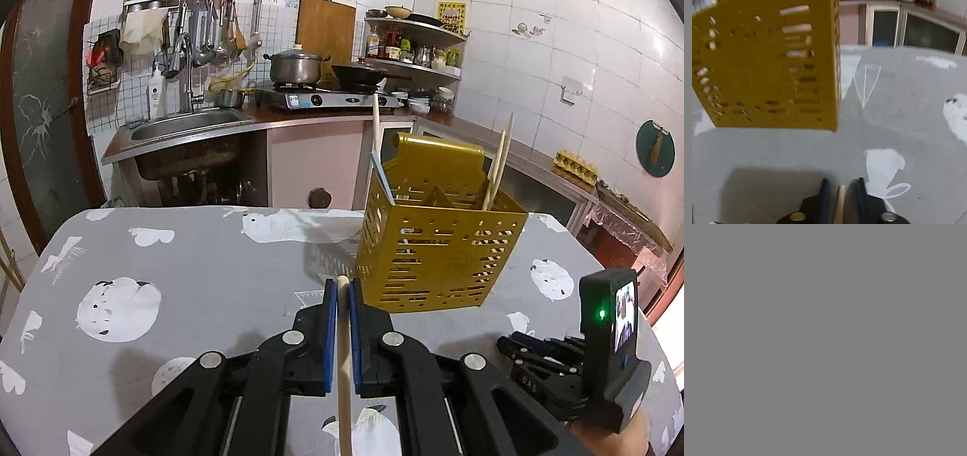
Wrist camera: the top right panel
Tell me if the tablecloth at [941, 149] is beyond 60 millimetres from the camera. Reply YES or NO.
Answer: YES
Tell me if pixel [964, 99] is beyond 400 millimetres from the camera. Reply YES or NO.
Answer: NO
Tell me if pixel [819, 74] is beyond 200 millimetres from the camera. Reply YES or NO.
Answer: NO
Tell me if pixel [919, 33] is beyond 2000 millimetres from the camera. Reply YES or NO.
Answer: NO
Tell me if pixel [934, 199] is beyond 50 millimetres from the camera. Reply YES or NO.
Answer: YES
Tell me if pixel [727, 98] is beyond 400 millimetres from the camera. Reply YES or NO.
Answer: NO
